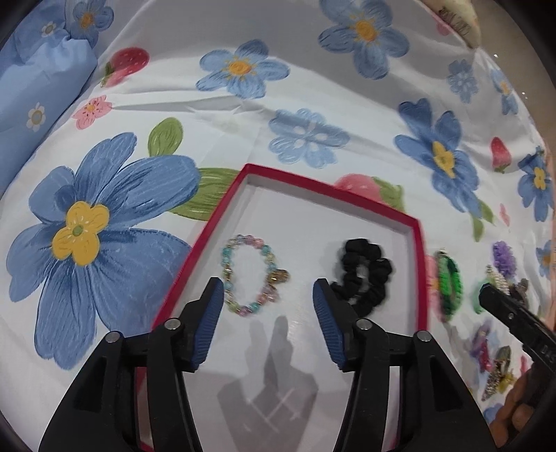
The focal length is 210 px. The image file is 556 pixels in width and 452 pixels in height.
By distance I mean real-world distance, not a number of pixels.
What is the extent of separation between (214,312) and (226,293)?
2.77 inches

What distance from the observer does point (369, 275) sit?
17.3 cm

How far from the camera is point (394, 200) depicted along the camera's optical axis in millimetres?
235

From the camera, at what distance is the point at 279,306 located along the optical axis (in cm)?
16.8

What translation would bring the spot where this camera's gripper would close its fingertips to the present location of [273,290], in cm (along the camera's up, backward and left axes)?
(-1.7, -4.4, -0.5)

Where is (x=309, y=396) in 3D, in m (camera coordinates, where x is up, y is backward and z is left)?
(-0.130, -0.127, -0.032)

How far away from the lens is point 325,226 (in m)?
0.217

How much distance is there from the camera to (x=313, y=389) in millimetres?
130

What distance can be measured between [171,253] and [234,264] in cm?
5.6

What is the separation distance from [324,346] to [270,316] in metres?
0.052

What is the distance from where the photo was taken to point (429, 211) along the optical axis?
0.239m

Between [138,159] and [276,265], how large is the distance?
7.94 inches

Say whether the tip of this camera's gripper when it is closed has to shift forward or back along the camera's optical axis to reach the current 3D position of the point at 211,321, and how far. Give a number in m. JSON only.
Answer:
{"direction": "back", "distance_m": 0.039}

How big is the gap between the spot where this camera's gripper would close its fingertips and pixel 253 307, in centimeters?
4.6

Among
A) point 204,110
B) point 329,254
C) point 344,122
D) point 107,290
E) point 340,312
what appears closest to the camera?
point 340,312

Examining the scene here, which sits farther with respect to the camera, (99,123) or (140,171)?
(99,123)

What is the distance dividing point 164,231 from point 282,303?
121mm

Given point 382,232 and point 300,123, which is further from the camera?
point 300,123

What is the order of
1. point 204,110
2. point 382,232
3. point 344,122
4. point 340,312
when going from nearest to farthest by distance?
point 340,312, point 382,232, point 204,110, point 344,122

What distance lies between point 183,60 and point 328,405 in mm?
495

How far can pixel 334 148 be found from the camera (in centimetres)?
27.4

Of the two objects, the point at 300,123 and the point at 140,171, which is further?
the point at 300,123

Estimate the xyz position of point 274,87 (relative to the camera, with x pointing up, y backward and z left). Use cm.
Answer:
(21.5, -27.6, -0.9)

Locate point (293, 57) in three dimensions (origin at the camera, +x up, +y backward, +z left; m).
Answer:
(0.283, -0.270, -0.042)

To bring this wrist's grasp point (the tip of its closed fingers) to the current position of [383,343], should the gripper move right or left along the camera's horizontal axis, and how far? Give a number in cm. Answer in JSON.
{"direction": "right", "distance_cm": 4.2}

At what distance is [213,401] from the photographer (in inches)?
4.58

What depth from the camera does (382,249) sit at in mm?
209
